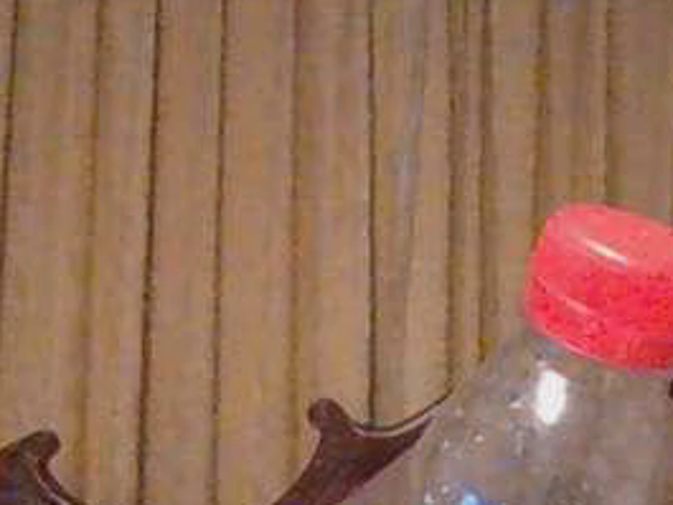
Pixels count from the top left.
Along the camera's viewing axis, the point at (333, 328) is 248 cm out.
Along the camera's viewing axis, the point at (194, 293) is 254 cm out.
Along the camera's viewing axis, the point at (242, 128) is 257 cm out.
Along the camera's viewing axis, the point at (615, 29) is 255 cm out.
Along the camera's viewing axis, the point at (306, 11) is 259 cm out.
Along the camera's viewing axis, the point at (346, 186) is 252 cm out.
